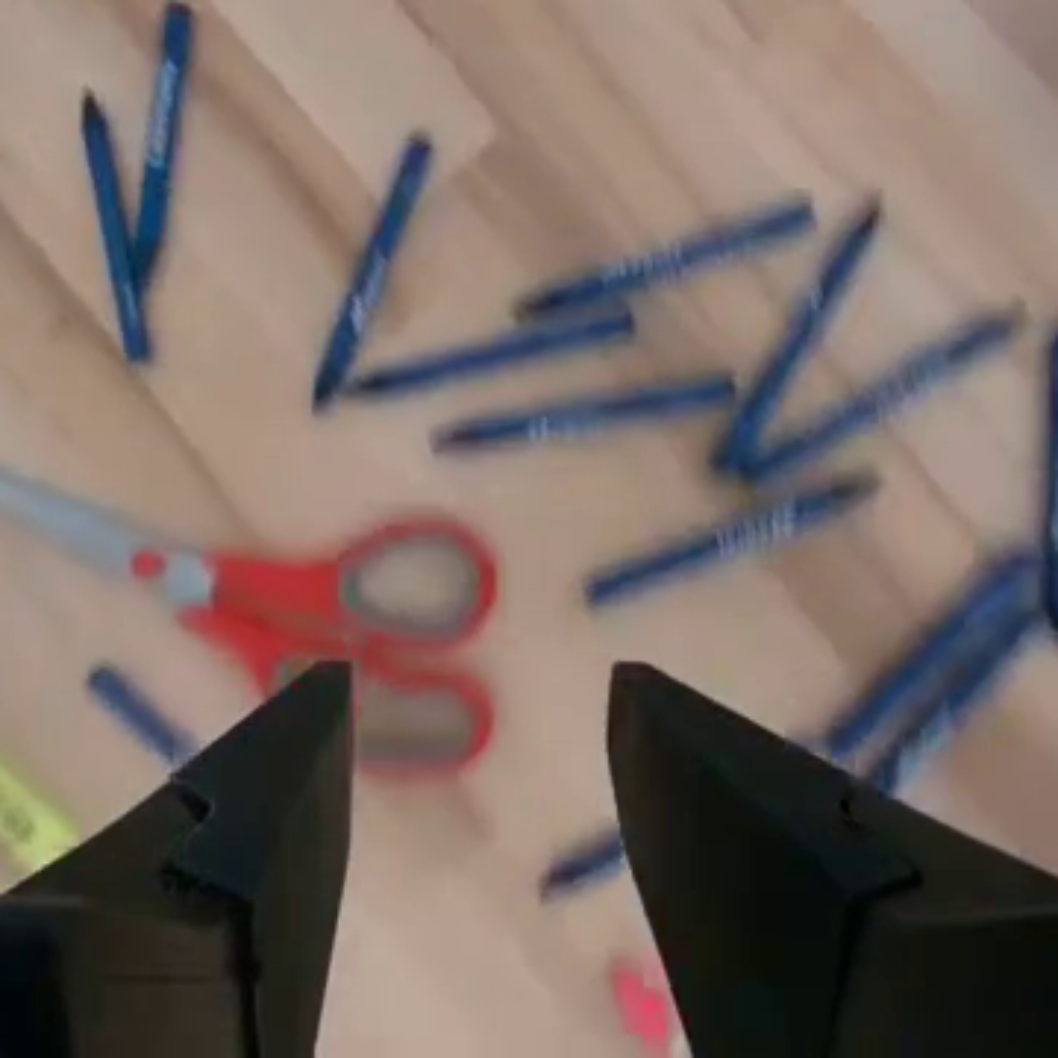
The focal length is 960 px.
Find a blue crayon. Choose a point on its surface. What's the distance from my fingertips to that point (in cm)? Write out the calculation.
Where the fingertips would meet: at (491, 699), depth ~ 10.9 cm
Blue crayon: at (739, 236), depth ~ 27.1 cm
Forward = object depth - fingertip depth = 27.1 - 10.9 = 16.2 cm
Right of the fingertips ~ 8.7 cm
Down from the fingertips ~ -10.4 cm
Straight-line distance = sqrt(forward**2 + right**2 + down**2) = sqrt(16.2**2 + 8.7**2 + (-10.4)**2) = 21.1 cm
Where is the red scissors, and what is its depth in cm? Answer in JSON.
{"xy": [380, 603], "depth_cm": 28.9}
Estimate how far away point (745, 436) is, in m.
0.269
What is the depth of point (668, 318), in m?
0.276
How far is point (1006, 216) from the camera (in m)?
0.262
